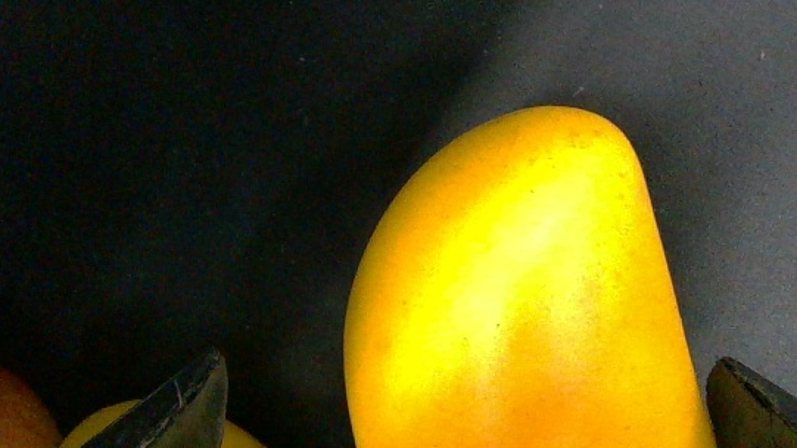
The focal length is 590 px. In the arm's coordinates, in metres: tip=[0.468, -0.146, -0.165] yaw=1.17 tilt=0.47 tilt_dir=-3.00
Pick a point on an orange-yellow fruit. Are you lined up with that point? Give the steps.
Orange-yellow fruit: at (538, 447)
Going straight down, the gripper lands at: (464, 376)
Gap right in the image ≈ 0.013 m
Gap up in the image ≈ -0.003 m
Image right, in the arm's axes = (cos(yaw), sin(yaw)) = (cos(1.17), sin(1.17)) = (0.390, 0.921)
Image up, in the arm's axes = (-sin(yaw), cos(yaw)) = (-0.921, 0.390)
Move = gap right × image right + gap up × image up = 0.013 × (0.390, 0.921) + (-0.003) × (-0.921, 0.390) = (0.008, 0.011) m
New position = tip + move = (0.468, -0.146) + (0.008, 0.011) = (0.476, -0.135) m
Distance to move = √(0.008² + 0.011²) = 0.014 m
Lined up (within 0.02 m)? 0.014 < 0.02, so yes
